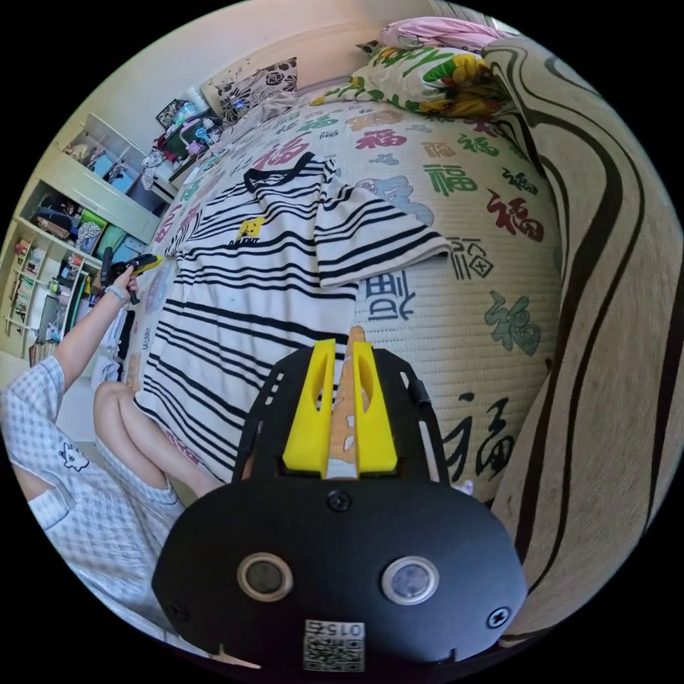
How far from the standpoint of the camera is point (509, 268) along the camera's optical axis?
7.56 inches

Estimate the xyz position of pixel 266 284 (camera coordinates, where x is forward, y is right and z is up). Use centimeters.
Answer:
(26.5, -11.0, 9.0)

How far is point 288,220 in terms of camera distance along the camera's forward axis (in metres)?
0.278

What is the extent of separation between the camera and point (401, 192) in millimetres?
250

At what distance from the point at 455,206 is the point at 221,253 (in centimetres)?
41.0

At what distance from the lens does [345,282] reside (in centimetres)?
23.2

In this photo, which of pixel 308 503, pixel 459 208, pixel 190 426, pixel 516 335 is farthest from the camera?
pixel 190 426

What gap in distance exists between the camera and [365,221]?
22.8 centimetres

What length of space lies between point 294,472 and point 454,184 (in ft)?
1.330

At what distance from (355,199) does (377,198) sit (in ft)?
0.110

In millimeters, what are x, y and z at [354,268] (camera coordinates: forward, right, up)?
(229, 13, 95)

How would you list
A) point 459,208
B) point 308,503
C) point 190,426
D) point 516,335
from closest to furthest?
point 308,503 < point 516,335 < point 459,208 < point 190,426

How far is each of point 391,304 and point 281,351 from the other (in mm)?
142

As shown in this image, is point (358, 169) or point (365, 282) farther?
point (358, 169)

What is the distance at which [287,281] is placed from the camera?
25.3cm

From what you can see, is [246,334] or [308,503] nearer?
[308,503]

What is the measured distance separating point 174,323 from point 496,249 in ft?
1.901

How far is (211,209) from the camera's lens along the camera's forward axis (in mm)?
385

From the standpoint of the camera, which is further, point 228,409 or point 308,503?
point 228,409

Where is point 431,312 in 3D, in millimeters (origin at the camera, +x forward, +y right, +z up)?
(210, 99, 39)

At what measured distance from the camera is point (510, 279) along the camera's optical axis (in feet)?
0.623

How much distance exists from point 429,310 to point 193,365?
1.240 feet

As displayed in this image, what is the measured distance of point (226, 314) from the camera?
0.282m
